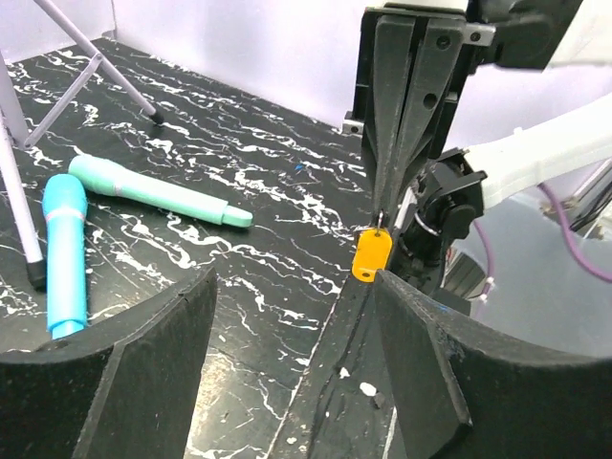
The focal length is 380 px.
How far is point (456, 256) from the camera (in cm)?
55.2
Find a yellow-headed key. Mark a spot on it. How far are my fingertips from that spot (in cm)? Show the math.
Where the fingertips would meet: pixel (294, 278), depth ≈ 14.9 cm
Yellow-headed key: pixel (371, 256), depth ≈ 25.6 cm
Ahead = object depth − fingertip depth = 25.6 − 14.9 = 10.7 cm
Right of the fingertips ≈ 5.1 cm
Down from the fingertips ≈ -0.2 cm
Distance = √(ahead² + right² + down²) = √(10.7² + 5.1² + (-0.2)²) = 11.9 cm
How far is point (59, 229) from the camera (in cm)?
39.4
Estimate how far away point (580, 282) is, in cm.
56.7
